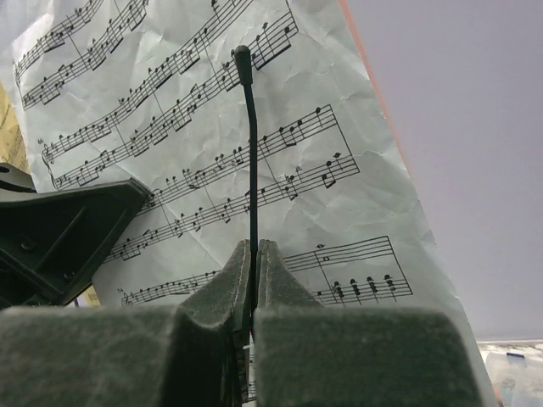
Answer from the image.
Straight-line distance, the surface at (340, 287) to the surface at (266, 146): 66 millimeters.
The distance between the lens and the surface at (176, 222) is 179 millimeters.
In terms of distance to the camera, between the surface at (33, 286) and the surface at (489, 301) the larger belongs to the surface at (489, 301).
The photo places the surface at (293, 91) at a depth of 124 millimeters.
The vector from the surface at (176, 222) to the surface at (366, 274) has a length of 101 millimeters.
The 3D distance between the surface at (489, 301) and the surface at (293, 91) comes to 696 millimeters.
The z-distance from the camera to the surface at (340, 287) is 139 millimeters.
